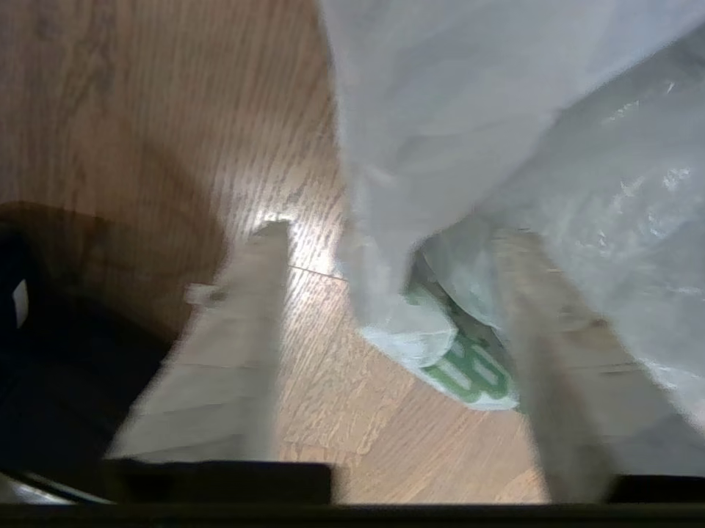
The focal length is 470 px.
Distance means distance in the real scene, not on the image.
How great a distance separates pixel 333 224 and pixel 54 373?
0.881 ft

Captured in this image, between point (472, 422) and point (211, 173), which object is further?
point (472, 422)

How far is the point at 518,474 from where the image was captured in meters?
0.785

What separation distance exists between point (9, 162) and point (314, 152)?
27.6 cm

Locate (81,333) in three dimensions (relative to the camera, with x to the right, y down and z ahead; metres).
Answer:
(-0.276, 0.070, 0.477)

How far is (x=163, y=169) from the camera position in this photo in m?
0.438

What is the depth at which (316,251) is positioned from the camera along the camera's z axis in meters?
0.499

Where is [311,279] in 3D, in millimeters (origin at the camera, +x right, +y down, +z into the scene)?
(-47, 17, 522)

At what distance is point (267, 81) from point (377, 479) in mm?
636

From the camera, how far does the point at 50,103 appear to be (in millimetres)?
398

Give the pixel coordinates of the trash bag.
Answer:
(542, 147)

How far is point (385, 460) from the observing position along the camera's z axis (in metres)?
0.735

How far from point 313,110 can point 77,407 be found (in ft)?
0.978

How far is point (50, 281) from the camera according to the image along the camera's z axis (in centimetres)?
50.2

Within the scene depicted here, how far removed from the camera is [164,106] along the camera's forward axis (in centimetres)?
40.5

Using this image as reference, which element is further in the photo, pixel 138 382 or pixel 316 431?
pixel 316 431

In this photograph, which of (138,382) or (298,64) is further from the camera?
(138,382)

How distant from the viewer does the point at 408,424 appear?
686mm
